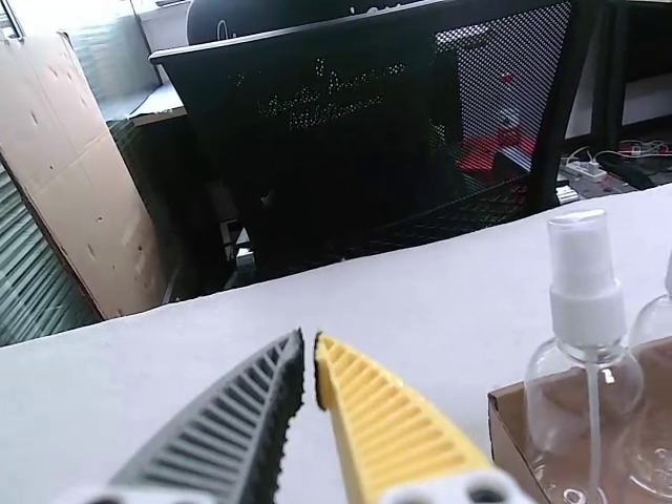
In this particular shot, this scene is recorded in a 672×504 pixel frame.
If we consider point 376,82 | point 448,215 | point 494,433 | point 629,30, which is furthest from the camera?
point 629,30

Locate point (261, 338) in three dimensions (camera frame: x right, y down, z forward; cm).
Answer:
(-5.8, 6.6, 36.8)

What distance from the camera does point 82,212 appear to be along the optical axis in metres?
0.915

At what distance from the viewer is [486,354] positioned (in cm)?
31.7

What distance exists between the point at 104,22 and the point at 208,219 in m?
0.643

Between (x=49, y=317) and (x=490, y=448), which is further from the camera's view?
(x=49, y=317)

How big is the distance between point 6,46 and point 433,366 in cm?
90.8

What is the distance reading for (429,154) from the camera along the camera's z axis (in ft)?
1.866

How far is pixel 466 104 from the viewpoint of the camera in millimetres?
527

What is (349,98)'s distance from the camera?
49.9cm

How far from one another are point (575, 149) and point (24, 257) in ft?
6.043

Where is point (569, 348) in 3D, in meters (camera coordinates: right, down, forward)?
(0.081, 0.033, 0.164)

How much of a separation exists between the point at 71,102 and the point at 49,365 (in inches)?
30.49

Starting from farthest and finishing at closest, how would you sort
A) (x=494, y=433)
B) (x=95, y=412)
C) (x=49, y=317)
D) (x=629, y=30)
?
(x=629, y=30) → (x=49, y=317) → (x=95, y=412) → (x=494, y=433)

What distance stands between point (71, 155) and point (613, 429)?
1.010 metres

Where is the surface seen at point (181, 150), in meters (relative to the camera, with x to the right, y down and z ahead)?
(-0.479, -0.319, 1.469)

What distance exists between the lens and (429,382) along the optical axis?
30.5 centimetres

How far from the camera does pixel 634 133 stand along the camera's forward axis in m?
1.813

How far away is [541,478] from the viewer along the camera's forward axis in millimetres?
198

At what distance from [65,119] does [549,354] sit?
102.1 centimetres

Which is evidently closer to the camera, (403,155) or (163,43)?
(403,155)

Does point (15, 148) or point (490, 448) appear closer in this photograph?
point (490, 448)

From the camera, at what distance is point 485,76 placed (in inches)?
19.82
